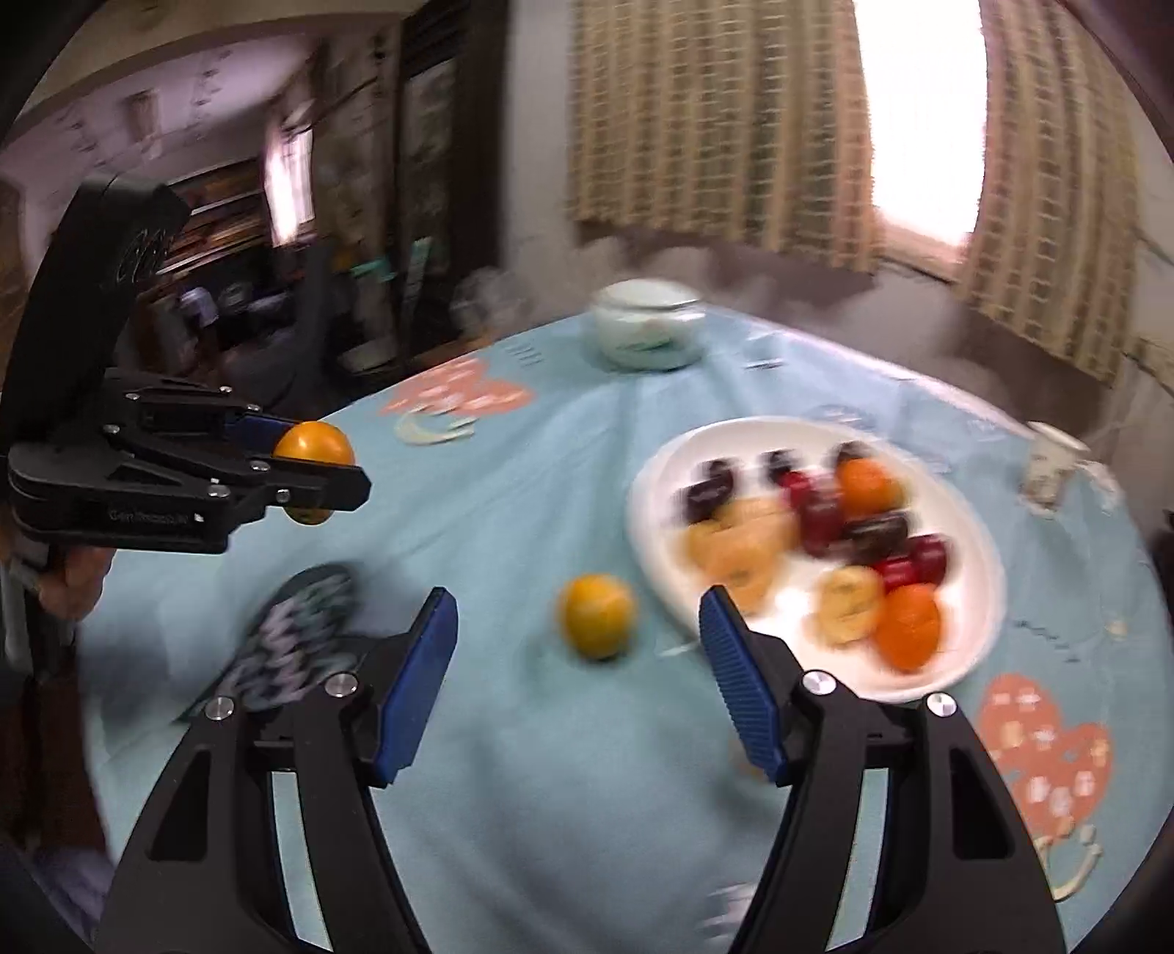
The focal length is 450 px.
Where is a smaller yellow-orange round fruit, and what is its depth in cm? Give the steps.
Pixel: (599, 615)
Opposite edges: (557, 618), (637, 618)
Size in the image = 637 - 557 = 80 px
Physical size ≈ 3.9 cm
Distance = focal length * physical size / size in the image = 450 * 3.9 / 80 = 21.9 cm
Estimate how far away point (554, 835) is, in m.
0.141
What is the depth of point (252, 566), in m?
0.248
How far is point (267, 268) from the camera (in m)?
3.165
